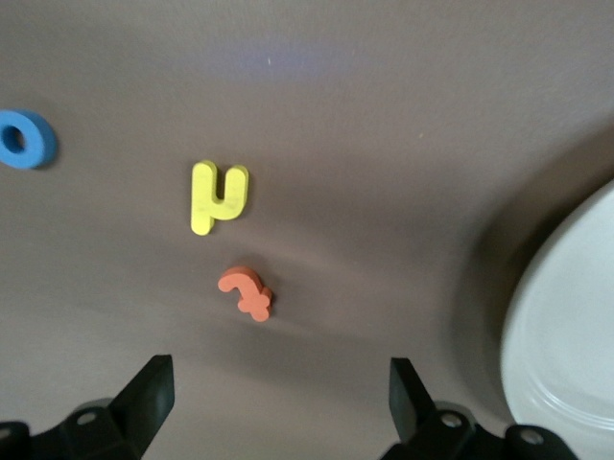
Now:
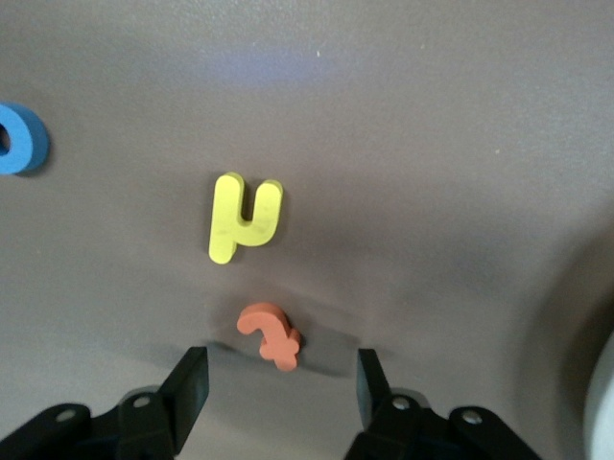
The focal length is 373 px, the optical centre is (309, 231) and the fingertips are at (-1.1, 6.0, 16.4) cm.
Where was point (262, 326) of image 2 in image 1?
[238, 285]
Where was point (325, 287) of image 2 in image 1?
[289, 250]
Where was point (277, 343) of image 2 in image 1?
[252, 299]
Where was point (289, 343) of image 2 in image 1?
[261, 298]
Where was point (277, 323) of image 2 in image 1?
[251, 282]
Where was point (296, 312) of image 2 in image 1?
[267, 273]
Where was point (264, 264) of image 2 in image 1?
[238, 233]
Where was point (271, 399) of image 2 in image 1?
[250, 345]
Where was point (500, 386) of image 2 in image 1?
[438, 315]
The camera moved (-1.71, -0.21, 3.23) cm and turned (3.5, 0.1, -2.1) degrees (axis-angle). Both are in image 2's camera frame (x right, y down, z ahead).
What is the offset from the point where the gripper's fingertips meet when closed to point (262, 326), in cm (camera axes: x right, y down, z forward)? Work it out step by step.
In image 1: (238, 285)
Lens distortion: small
With the camera's turn undone = (238, 285) rotated by (-3.5, -0.1, 2.1) degrees = (234, 306)
Parallax in x = 234 - 262 = -28 px
Pixels from centre = 234 - 309 = -75 px
Depth = (focal length * move right - pixels from centre * move ahead) / parallax = (373 * (-1.71) - (-75) * 3.23) / (-28) = (-637.83 - (-242.25)) / (-28) = -395.58 / (-28) = 14.1 cm
Right of the camera = (x - centre x) * depth / focal length = (262 - 309) * 14.1 / 373 = -1.8 cm
Down from the camera = (y - centre y) * depth / focal length = (326 - 231) * 14.1 / 373 = 3.6 cm
Offset = (right, down, depth) - fingertips = (-1.8, 3.6, 14.1) - (-1.1, 6.0, 16.4) = (-0.7, -2.4, -2.3) cm
Between the fingers? no
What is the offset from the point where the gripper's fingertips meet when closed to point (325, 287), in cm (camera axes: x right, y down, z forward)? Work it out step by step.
In image 1: (289, 250)
Lens distortion: small
With the camera's turn undone = (289, 250) rotated by (-3.5, -0.1, 2.1) degrees = (287, 272)
Parallax in x = 287 - 325 = -38 px
Pixels from centre = 287 - 309 = -22 px
Depth = (focal length * move right - pixels from centre * move ahead) / parallax = (373 * (-1.71) - (-22) * 3.23) / (-38) = (-637.83 - (-71.06)) / (-38) = -566.77 / (-38) = 14.9 cm
Right of the camera = (x - centre x) * depth / focal length = (325 - 309) * 14.9 / 373 = 0.6 cm
Down from the camera = (y - centre y) * depth / focal length = (287 - 231) * 14.9 / 373 = 2.2 cm
Offset = (right, down, depth) - fingertips = (0.6, 2.2, 14.9) - (-1.1, 6.0, 16.4) = (1.7, -3.8, -1.5) cm
Between the fingers? no
